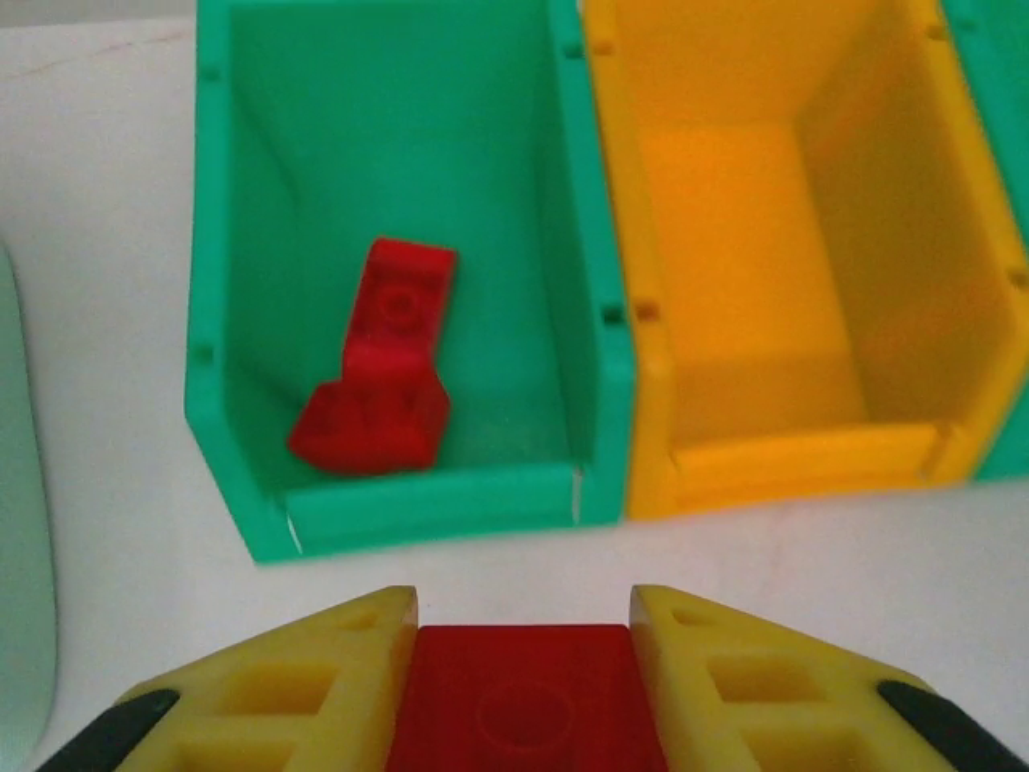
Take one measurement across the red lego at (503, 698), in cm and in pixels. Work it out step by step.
True size ≈ 3.1 cm
Edges: (404, 698), (647, 698)
Size in the image = 647 − 404 = 243 px
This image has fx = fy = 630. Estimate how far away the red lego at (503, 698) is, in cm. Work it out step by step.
Depth = focal length × true size / size in the image = 630 × 3.1 / 243 = 8.0 cm
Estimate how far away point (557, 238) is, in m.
0.222
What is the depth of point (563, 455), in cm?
24.1
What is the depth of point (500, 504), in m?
0.201
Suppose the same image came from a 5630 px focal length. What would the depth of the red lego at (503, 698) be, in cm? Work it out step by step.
Depth = focal length × true size / size in the image = 5630 × 3.1 / 243 = 71.8 cm
